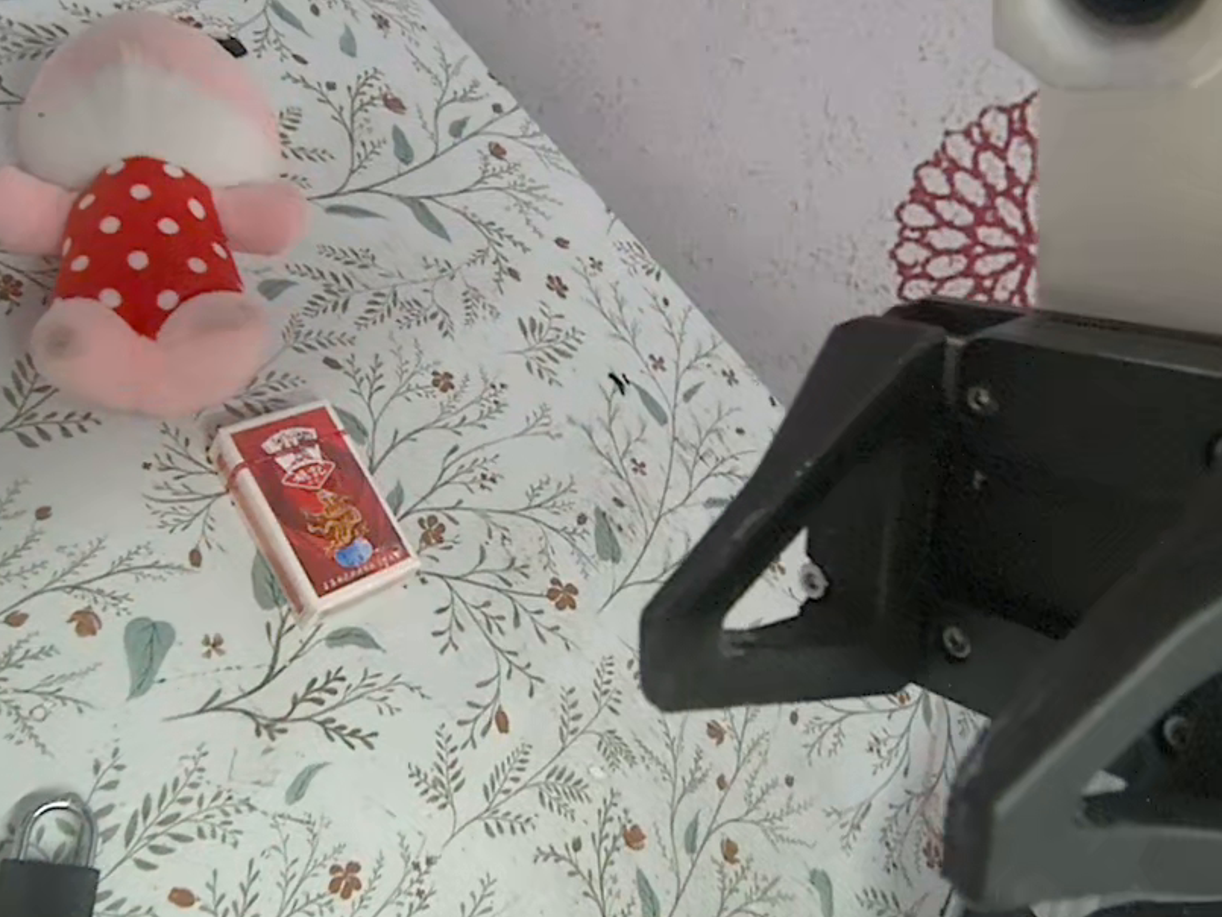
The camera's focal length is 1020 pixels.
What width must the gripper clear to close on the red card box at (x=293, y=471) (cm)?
5.8
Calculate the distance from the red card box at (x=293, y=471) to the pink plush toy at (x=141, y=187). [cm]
12.8
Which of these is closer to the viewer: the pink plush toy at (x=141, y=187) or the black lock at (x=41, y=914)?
black lock
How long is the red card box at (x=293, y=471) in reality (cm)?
8.9
